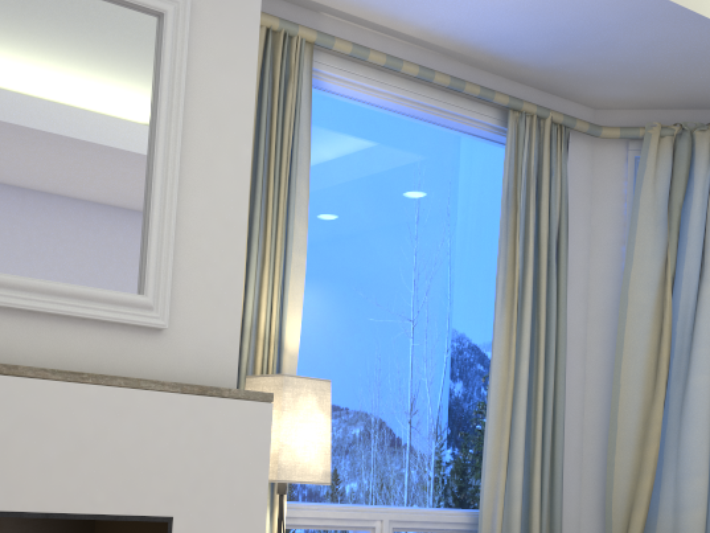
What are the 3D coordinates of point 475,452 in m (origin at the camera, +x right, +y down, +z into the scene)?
(0.46, 0.71, 4.45)

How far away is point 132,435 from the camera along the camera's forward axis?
298 cm

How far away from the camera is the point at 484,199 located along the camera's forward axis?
463 centimetres

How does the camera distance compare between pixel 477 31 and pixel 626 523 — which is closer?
pixel 477 31

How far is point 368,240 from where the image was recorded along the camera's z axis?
4249mm

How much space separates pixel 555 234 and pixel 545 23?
2.91 ft

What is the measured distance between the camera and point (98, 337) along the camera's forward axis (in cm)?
306

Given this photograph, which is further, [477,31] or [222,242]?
[477,31]

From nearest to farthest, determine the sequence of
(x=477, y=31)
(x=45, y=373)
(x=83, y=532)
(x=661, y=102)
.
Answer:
(x=45, y=373) < (x=83, y=532) < (x=477, y=31) < (x=661, y=102)

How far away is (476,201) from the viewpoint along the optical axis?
460 cm

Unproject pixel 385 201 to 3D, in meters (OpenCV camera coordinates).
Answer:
(0.11, -0.23, 4.32)

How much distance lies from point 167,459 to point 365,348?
1.29m

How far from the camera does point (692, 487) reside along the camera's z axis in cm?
449

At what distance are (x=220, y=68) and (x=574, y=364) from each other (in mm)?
2073

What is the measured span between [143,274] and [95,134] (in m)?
0.39

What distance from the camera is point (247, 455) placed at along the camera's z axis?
10.4 feet

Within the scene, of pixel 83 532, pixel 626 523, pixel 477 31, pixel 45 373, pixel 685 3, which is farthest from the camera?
pixel 626 523

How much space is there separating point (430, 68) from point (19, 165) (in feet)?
6.20

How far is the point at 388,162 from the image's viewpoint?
14.3 ft

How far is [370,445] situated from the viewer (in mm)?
4150

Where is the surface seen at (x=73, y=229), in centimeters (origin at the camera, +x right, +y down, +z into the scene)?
(-73, -9, 305)

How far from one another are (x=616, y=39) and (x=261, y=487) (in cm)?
210

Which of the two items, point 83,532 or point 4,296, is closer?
point 4,296
